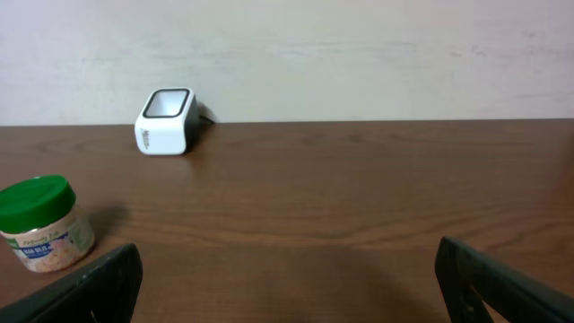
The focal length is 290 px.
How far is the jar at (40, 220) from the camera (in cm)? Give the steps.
Real span ≈ 9.8 cm
Endpoints: (22, 182), (64, 268)
Span in pixels = √((64 - 22)² + (268 - 182)²) = 96 px
Depth = focal length · real span / span in pixels = 290 · 9.8 / 96 = 29.6 cm
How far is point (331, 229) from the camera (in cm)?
33.7
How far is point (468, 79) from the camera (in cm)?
54.0
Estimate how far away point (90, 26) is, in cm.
55.0
